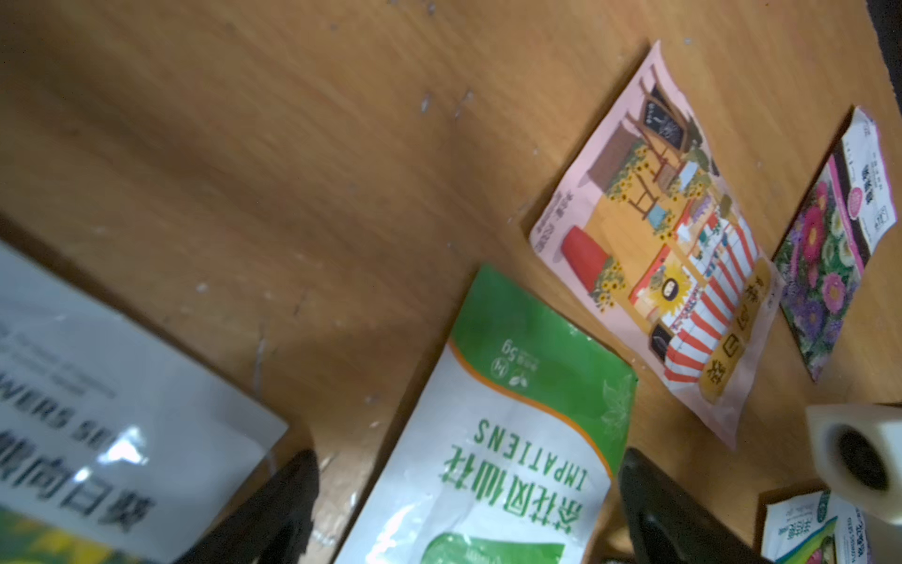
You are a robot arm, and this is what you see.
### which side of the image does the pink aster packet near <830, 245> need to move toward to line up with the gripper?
Left

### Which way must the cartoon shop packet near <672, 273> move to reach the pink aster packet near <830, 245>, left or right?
Right

